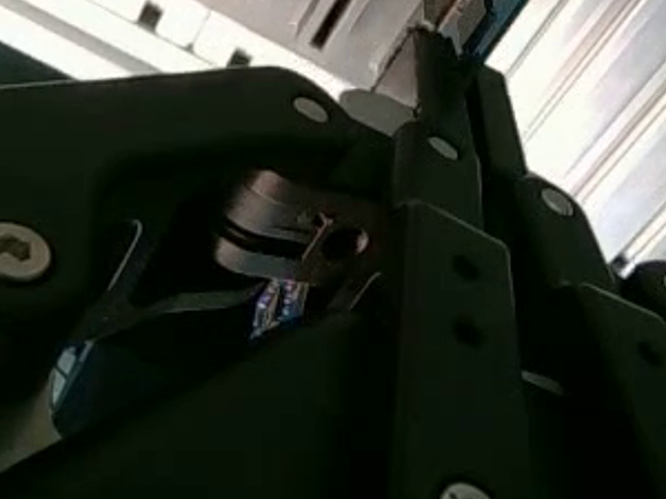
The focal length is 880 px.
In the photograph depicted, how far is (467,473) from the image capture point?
7.2 cm

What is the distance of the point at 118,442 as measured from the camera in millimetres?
70

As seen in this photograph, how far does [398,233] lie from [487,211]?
0.111 feet

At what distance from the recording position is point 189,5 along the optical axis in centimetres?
34.6

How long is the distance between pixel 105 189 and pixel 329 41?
0.244 metres

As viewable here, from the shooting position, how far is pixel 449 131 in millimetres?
129

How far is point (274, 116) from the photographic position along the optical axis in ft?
0.364

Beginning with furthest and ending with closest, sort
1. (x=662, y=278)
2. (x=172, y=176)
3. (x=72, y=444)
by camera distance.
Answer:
(x=662, y=278)
(x=172, y=176)
(x=72, y=444)

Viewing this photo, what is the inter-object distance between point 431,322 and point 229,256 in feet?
0.123

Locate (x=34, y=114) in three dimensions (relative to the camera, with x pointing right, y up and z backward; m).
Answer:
(-0.031, 0.014, -0.092)

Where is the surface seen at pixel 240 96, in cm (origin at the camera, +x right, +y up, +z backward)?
(-1.2, 2.0, -11.1)

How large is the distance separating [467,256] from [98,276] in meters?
0.039

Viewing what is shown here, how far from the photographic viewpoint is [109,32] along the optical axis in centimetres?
35.6

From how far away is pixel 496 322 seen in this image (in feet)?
0.295

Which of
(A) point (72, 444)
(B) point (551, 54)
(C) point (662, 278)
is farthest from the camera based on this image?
(B) point (551, 54)

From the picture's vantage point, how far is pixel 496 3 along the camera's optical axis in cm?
15.9

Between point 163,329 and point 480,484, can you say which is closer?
point 480,484

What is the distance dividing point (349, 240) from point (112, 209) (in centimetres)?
3.6

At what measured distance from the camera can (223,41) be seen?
1.163 ft

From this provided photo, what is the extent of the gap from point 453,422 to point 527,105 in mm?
301

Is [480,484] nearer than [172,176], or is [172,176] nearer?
[480,484]

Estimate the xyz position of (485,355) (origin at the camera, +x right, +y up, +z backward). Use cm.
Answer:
(1.5, -1.0, -8.5)
